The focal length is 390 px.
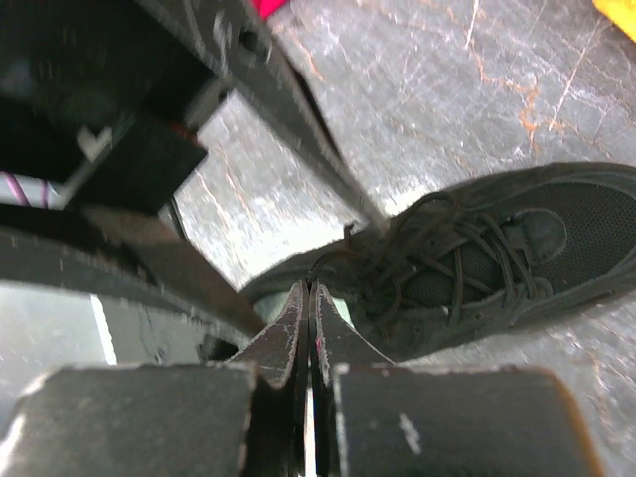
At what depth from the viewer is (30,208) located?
114 millimetres

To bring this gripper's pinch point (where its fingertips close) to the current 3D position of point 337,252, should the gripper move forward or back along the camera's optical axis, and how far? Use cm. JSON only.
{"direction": "forward", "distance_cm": 7.5}

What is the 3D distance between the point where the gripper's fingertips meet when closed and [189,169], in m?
0.074

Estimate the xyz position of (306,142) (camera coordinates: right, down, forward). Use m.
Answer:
(-0.003, -0.030, 0.121)

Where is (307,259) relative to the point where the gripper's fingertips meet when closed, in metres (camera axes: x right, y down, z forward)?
(-0.003, -0.009, 0.084)

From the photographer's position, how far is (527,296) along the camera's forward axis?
190mm

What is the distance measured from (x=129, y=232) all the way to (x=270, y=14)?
0.311 metres

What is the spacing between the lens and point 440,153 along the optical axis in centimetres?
29.3

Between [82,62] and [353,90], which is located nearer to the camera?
[82,62]

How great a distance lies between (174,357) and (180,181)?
248 mm

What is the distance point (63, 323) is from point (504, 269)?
0.442 metres

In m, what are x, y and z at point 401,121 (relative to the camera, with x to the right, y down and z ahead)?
(0.068, -0.093, 0.308)

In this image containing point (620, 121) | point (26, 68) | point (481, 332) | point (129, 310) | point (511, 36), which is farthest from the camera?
point (129, 310)

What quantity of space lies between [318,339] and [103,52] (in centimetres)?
9.4

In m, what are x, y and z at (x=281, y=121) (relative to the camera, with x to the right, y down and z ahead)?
(-0.010, -0.035, 0.116)

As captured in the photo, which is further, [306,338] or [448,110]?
[448,110]

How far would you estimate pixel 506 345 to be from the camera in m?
0.261

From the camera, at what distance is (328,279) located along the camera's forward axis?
0.692 feet

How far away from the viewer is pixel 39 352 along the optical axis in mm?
429

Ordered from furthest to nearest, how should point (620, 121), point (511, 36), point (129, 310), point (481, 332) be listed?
point (129, 310) > point (511, 36) > point (620, 121) > point (481, 332)

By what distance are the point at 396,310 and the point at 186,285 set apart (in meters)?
0.095

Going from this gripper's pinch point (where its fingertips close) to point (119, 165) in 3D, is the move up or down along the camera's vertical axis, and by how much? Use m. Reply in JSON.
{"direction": "up", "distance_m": 0.047}

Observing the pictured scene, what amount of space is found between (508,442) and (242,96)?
10.3cm

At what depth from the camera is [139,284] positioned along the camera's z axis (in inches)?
4.98

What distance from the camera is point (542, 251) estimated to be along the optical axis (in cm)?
19.5

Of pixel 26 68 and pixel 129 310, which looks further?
pixel 129 310

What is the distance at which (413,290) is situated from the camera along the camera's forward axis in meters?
0.193
